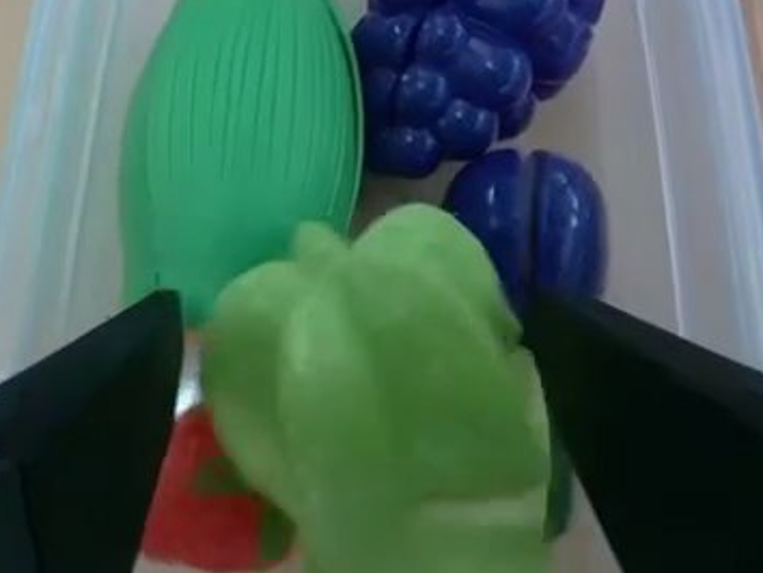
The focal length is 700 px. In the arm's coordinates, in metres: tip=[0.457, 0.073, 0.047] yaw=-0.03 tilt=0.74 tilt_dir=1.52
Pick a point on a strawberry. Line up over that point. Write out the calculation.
Strawberry: pixel (218, 533)
Going straight down, the gripper lands at: (354, 318)
Error right in the image: about -0.021 m
Error up in the image: about -0.031 m
Image right, in the arm's axes = (cos(yaw), sin(yaw)) = (cos(-0.03), sin(-0.03)) = (1.000, -0.030)
Image up, in the arm's axes = (-sin(yaw), cos(yaw)) = (0.030, 1.000)
Move = error right * image right + error up * image up = -0.021 * (1.000, -0.030) + (-0.031) * (0.030, 1.000) = (-0.022, -0.030) m
Goal = tip + move = (0.457, 0.073) + (-0.022, -0.030) = (0.435, 0.043) m
Distance to move = sqrt((-0.022)^2 + (-0.030)^2) = 0.037 m
Lined up already (within 0.02 m)? 0.037 >= 0.02, so no
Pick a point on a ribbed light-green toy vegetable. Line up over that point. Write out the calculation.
Ribbed light-green toy vegetable: pixel (376, 401)
Going straight down, the gripper lands at: (354, 318)
Error right in the image: about 0.000 m
Error up in the image: about -0.014 m
Image right, in the arm's axes = (cos(yaw), sin(yaw)) = (cos(-0.03), sin(-0.03)) = (1.000, -0.030)
Image up, in the arm's axes = (-sin(yaw), cos(yaw)) = (0.030, 1.000)
Move = error right * image right + error up * image up = 0.000 * (1.000, -0.030) + (-0.014) * (0.030, 1.000) = (0.000, -0.014) m
Goal = tip + move = (0.457, 0.073) + (0.000, -0.014) = (0.457, 0.059) m
Distance to move = sqrt(0.000^2 + (-0.014)^2) = 0.014 m
Lined up already (within 0.02 m)? 0.014 < 0.02, so yes
